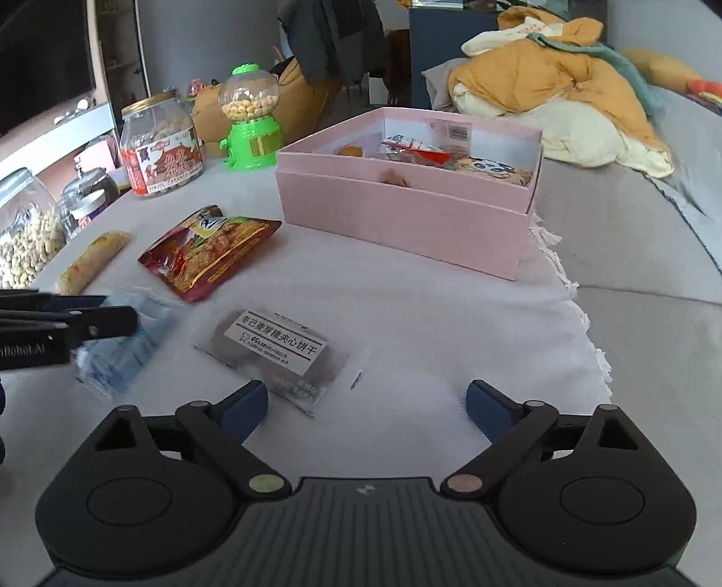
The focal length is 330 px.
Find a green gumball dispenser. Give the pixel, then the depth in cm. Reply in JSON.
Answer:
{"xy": [248, 118], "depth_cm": 37.8}

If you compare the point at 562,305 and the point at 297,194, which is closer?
the point at 562,305

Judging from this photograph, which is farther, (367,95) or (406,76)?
(367,95)

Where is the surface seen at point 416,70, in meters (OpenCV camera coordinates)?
(0.234, -1.055, 1.245)

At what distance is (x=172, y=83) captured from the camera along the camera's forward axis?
222.1cm

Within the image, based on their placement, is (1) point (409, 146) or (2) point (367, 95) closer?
(1) point (409, 146)

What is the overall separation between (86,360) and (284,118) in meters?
1.515

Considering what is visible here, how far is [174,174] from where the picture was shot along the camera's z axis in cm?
38.8

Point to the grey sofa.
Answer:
[654,253]

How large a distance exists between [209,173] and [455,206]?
38.6 cm

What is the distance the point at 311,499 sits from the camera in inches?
2.01

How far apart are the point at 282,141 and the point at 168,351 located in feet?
1.167

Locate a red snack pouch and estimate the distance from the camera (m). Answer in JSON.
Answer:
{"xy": [208, 253], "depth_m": 0.245}

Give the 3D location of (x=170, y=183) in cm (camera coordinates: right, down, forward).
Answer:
(-26.9, -16.8, 39.0)

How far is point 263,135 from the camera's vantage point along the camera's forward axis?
397 mm

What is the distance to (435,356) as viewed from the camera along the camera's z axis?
174 millimetres

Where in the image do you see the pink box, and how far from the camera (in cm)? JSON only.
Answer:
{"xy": [406, 217], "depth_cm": 22.5}

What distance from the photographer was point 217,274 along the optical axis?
9.09 inches

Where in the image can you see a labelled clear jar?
(160, 145)

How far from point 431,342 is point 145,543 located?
0.539 ft

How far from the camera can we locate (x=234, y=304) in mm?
213

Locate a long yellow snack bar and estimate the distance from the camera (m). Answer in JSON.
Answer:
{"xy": [90, 262], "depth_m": 0.247}

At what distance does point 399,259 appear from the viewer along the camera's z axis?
23.9cm
